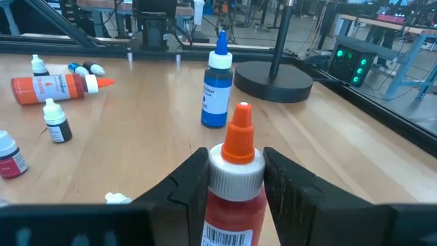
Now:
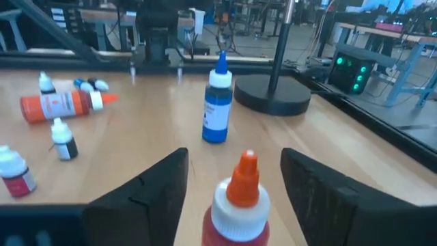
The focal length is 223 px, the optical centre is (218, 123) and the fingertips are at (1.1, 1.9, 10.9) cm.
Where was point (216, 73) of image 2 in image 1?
[215, 54]
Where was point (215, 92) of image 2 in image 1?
[215, 74]
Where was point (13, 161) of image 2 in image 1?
[2, 141]
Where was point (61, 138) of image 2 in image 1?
[54, 120]
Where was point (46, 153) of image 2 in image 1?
[37, 134]
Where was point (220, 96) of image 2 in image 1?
[220, 78]
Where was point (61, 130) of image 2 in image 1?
[54, 111]
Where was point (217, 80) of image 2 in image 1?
[217, 61]
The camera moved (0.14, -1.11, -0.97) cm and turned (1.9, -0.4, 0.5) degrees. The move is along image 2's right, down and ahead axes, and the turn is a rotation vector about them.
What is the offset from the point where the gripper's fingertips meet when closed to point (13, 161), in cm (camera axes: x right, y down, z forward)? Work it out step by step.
Same point in image 1: (2, 141)
Lens distortion: small
With the camera's turn undone = (2, 141) rotated by (-1.9, 0.4, -0.5) degrees = (4, 150)
Shift in y = 150 - 161 = -11 px
Pixels from centre = 150 - 123 = 27 px
Depth = (focal length × move down - pixels from centre × move ahead) / shift = (223 × (-1.11) - 27 × (-0.97)) / (-11) = (-247.53 - (-26.19)) / (-11) = -221.34 / (-11) = 20.1 cm
Right of the camera ≈ -18.7 cm
Down from the camera ≈ 3.5 cm
From the fingertips = (right, down, depth) - fingertips = (-18.7, 3.5, 20.1) - (1.1, 1.9, 10.9) = (-19.8, 1.6, 9.2) cm
Between the fingers? no
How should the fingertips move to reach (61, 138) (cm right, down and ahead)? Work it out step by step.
Same point in image 1: (54, 120)
Lens distortion: small
With the camera's turn undone = (54, 120) rotated by (-1.9, 0.4, -0.5) degrees = (56, 129)
Shift in y = 129 - 138 = -9 px, too small to triangulate
Depth ≈ 23.7 cm
Right of the camera ≈ -16.9 cm
Down from the camera ≈ 1.6 cm
From the fingertips = (right, down, depth) - fingertips = (-16.9, 1.6, 23.7) - (1.1, 1.9, 10.9) = (-18.0, -0.3, 12.8) cm
Between the fingers? no
